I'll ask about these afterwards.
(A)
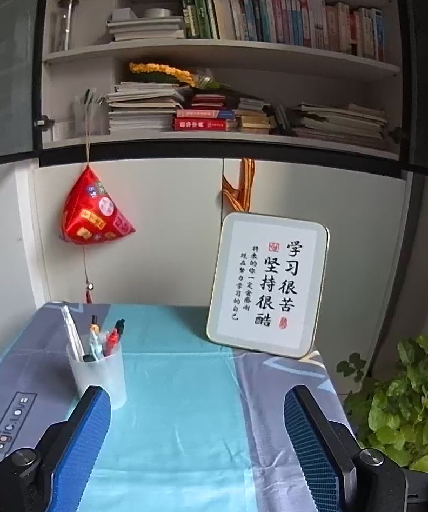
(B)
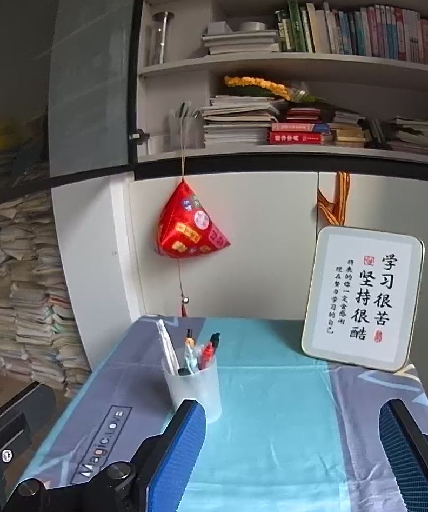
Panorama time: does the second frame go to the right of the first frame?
no

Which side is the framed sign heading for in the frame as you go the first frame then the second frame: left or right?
right

